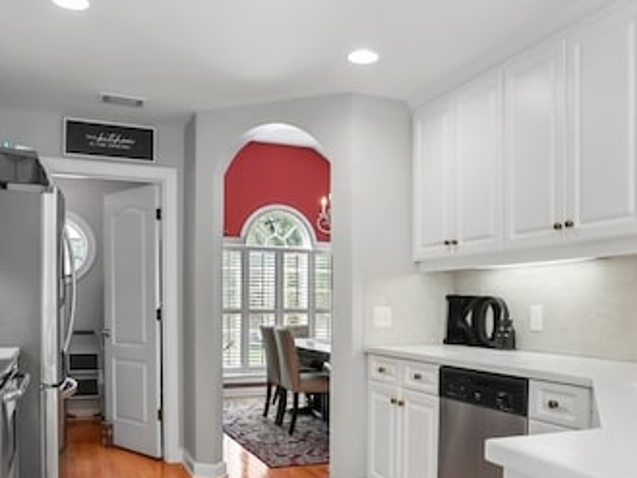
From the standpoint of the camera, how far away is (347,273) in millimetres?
3655

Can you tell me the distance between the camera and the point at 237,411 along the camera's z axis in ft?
19.6

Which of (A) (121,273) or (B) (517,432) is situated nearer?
(B) (517,432)

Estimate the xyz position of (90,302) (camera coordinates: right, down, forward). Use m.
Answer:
(-2.31, 0.66, 6.15)

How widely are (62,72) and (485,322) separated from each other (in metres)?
2.75

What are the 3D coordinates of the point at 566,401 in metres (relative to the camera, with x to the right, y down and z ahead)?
(0.94, 0.62, 2.26)

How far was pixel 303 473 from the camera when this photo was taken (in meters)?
4.00

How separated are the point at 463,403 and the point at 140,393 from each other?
267cm

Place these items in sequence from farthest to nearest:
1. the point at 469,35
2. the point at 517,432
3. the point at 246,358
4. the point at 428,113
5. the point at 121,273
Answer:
the point at 246,358
the point at 121,273
the point at 428,113
the point at 469,35
the point at 517,432

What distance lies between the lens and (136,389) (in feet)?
14.9

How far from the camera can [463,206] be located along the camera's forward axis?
10.9 feet

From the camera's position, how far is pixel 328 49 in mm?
3154

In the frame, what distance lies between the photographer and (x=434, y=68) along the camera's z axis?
3382 millimetres

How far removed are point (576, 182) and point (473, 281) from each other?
1.22m

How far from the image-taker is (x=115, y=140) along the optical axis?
4.36 metres

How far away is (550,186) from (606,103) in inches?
16.6

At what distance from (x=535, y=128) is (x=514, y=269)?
2.90ft

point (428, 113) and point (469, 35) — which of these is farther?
point (428, 113)

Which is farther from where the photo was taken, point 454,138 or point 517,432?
point 454,138

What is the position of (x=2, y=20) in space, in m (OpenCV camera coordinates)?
(-1.43, -0.98, 2.85)

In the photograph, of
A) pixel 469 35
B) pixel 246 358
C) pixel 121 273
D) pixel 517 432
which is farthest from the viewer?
pixel 246 358

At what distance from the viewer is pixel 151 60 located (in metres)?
3.31

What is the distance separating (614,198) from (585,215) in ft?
0.51
